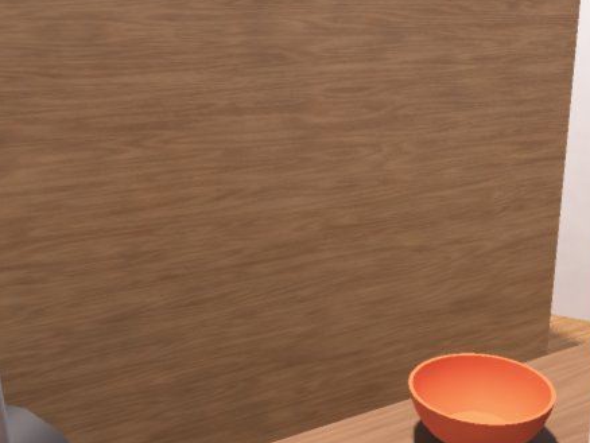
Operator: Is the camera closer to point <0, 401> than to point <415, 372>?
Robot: yes
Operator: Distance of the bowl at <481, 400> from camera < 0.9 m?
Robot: yes
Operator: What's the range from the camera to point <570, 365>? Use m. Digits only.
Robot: 0.740
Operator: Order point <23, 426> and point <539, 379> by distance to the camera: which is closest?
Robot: point <23, 426>
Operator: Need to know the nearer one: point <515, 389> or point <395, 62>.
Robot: point <515, 389>
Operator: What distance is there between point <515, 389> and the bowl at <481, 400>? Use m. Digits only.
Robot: 0.031
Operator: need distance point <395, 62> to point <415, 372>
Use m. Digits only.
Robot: 0.446
